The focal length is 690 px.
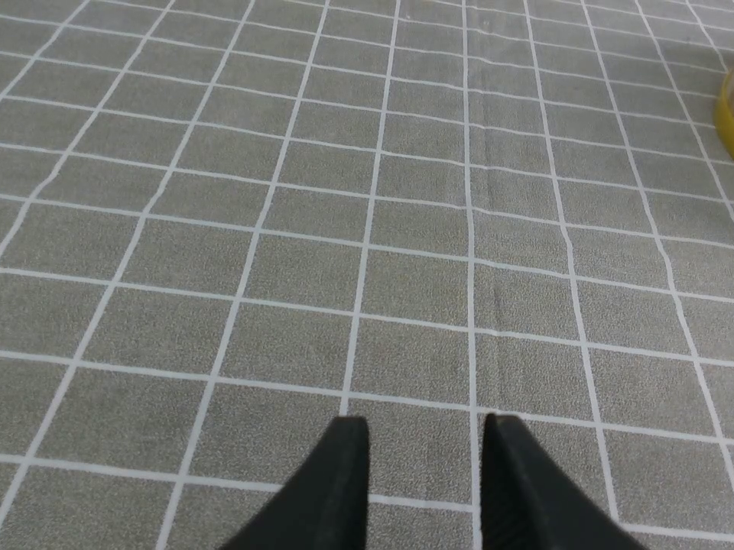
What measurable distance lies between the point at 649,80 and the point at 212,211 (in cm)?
31.7

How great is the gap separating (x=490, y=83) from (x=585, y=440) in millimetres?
259

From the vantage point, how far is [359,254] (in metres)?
0.311

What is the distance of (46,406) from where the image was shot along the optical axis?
24.1cm

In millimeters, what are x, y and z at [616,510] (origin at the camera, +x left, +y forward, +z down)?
(-86, 234, 81)

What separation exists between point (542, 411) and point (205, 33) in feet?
1.034

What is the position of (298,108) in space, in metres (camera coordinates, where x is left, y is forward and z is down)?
(0.038, 0.388, -0.093)

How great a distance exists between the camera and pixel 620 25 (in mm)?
522

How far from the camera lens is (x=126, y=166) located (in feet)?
1.101

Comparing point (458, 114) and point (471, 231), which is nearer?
point (471, 231)

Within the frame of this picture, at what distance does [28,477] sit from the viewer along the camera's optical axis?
22.2cm

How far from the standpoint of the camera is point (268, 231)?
315 mm

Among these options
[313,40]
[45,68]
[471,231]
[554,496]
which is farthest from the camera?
[313,40]

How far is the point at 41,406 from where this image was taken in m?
0.240

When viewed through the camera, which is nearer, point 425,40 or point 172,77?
point 172,77

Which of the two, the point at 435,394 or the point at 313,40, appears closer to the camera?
the point at 435,394

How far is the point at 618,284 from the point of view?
0.316 metres

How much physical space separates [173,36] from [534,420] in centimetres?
31.9

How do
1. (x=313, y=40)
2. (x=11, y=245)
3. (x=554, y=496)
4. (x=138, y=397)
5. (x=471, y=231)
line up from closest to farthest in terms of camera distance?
(x=554, y=496)
(x=138, y=397)
(x=11, y=245)
(x=471, y=231)
(x=313, y=40)

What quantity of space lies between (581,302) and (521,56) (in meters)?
0.228

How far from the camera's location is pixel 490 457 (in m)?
0.108

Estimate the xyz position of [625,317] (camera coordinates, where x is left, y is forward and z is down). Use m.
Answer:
(-0.115, 0.301, 0.019)

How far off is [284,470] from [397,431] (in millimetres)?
42
